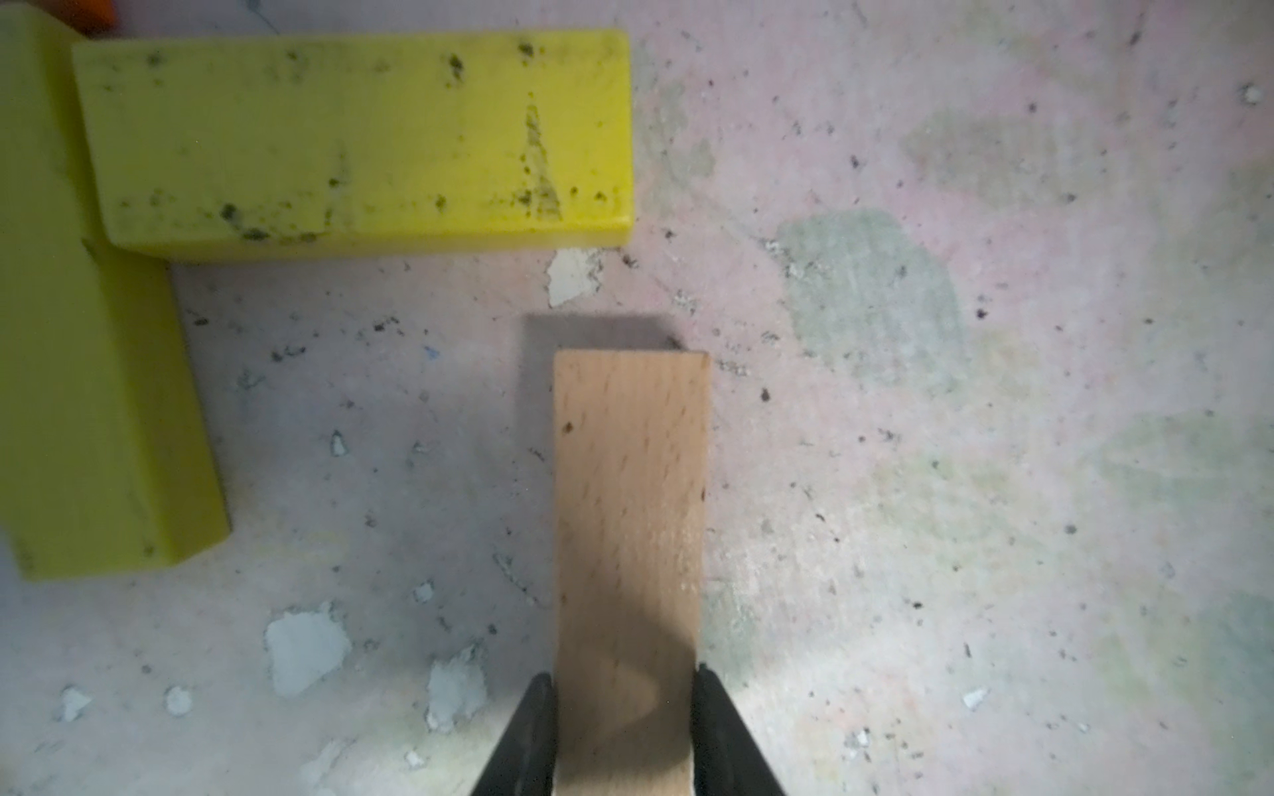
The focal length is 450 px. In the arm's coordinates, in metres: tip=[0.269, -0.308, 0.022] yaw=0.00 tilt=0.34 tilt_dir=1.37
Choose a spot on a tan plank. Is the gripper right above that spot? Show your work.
Tan plank: pixel (632, 495)
Going straight down, the gripper lands at: (624, 676)
Error right in the image ≈ 0.001 m
Error up in the image ≈ 0.040 m
Image right, in the arm's axes = (cos(yaw), sin(yaw)) = (cos(0.00), sin(0.00)) = (1.000, 0.000)
Image up, in the arm's axes = (-sin(yaw), cos(yaw)) = (0.000, 1.000)
Move = error right · image right + error up · image up = 0.001 · (1.000, 0.000) + 0.040 · (0.000, 1.000) = (0.001, 0.040) m
Target = tip + move = (0.269, -0.308) + (0.001, 0.040) = (0.270, -0.268) m
Length of the move = √(0.001² + 0.040²) = 0.040 m
Lined up (within 0.02 m)? 0.040 ≥ 0.02, so no
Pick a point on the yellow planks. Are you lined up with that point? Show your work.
Yellow planks: pixel (359, 137)
Going straight down, the gripper lands at: (624, 676)
Error right in the image ≈ -0.044 m
Error up in the image ≈ 0.098 m
Image right, in the arm's axes = (cos(yaw), sin(yaw)) = (cos(0.00), sin(0.00)) = (1.000, 0.000)
Image up, in the arm's axes = (-sin(yaw), cos(yaw)) = (0.000, 1.000)
Move = error right · image right + error up · image up = -0.044 · (1.000, 0.000) + 0.098 · (0.000, 1.000) = (-0.044, 0.098) m
Target = tip + move = (0.269, -0.308) + (-0.044, 0.098) = (0.225, -0.210) m
Length of the move = √((-0.044)² + 0.098²) = 0.107 m
Lined up (within 0.02 m)? 0.107 ≥ 0.02, so no
